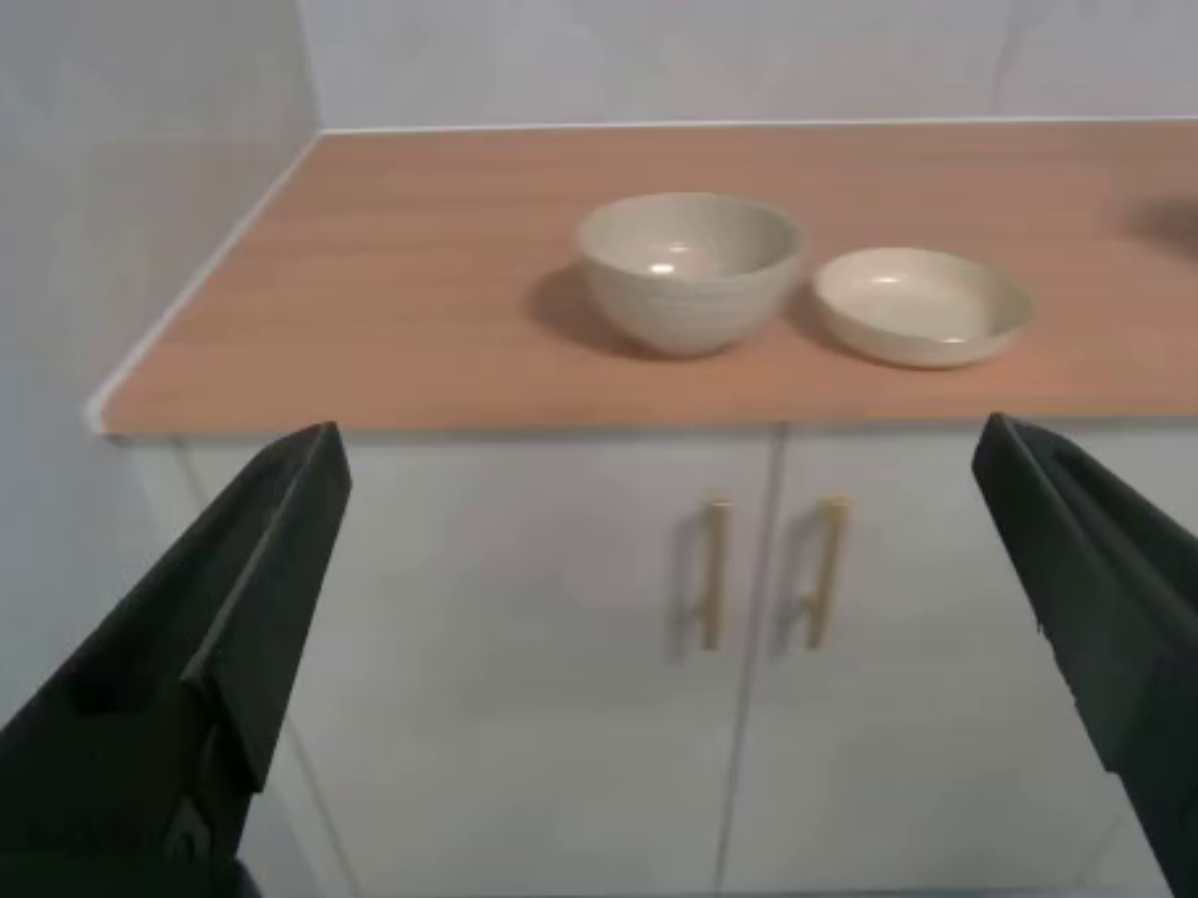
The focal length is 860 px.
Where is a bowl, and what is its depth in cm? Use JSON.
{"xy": [691, 254], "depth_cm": 59.7}
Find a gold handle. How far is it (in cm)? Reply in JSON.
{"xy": [835, 509], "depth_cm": 57.5}
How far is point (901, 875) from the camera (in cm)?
92.6
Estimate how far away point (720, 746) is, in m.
0.764
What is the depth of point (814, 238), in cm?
72.3
